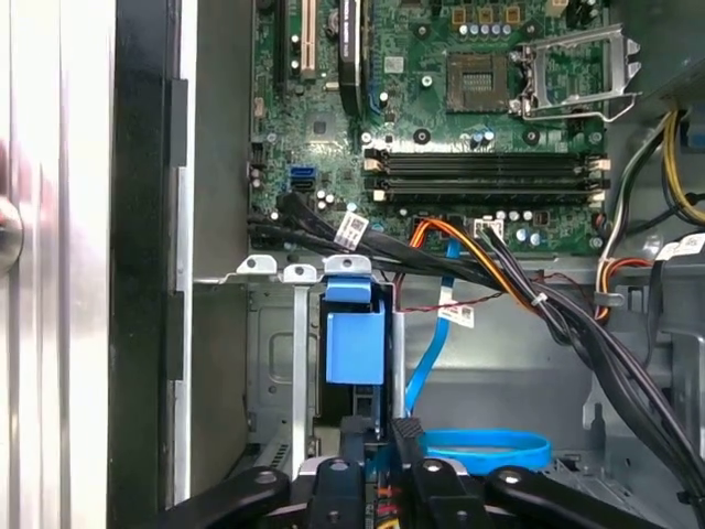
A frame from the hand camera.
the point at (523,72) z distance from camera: 30 cm
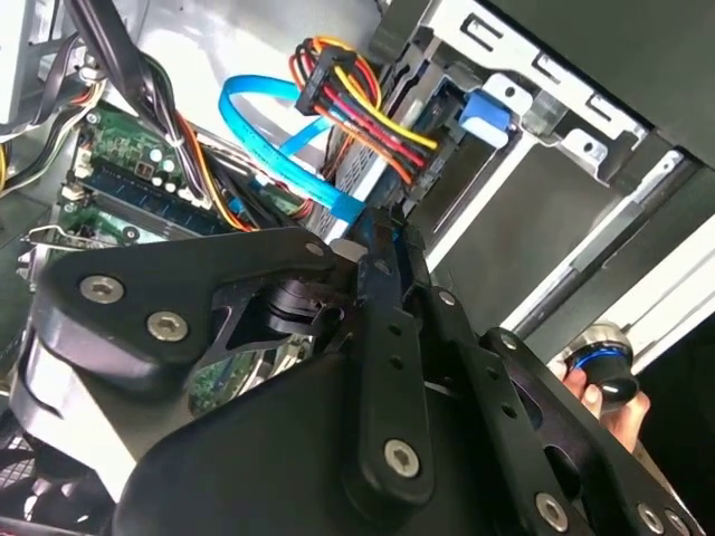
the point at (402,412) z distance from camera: 7 cm
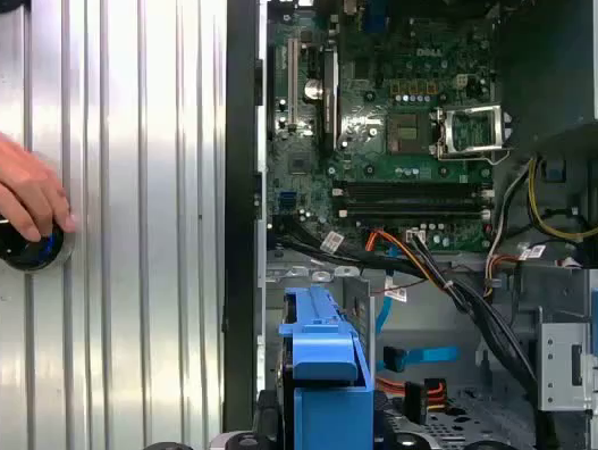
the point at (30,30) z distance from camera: 48 cm
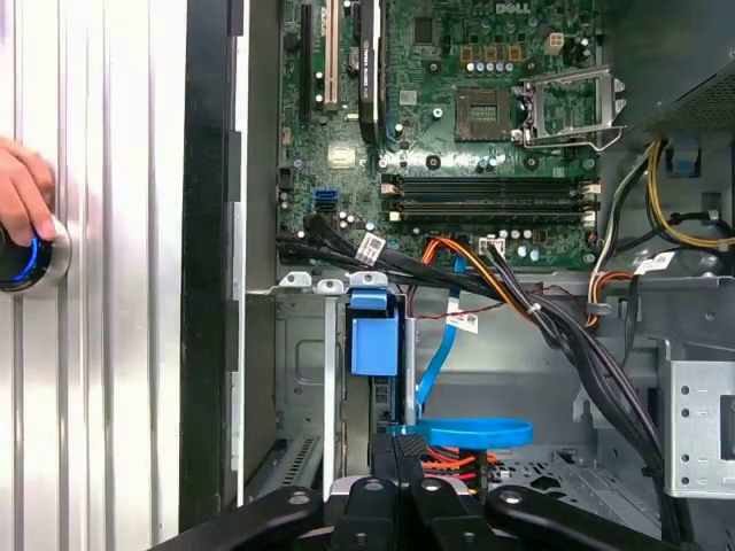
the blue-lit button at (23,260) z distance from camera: 35 cm
